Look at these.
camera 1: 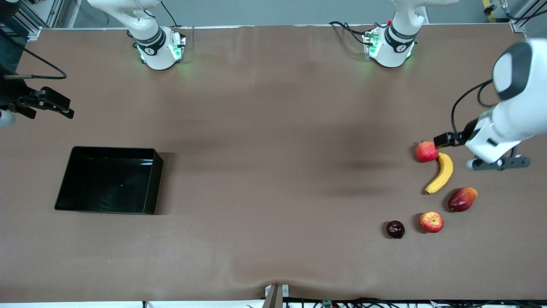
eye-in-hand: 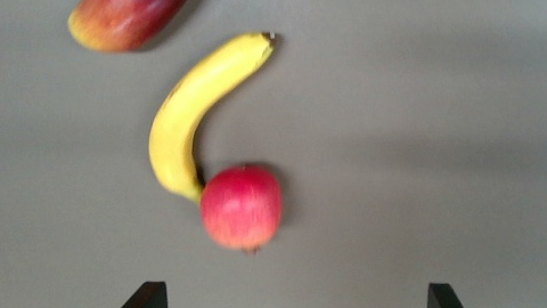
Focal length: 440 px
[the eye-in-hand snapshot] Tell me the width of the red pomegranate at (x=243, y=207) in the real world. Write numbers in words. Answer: Seventy-six millimetres.
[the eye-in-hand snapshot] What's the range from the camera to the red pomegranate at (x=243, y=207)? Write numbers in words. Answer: Three hundred ninety-eight millimetres.
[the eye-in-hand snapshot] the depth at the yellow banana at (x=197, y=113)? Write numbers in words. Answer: Four hundred eight millimetres.
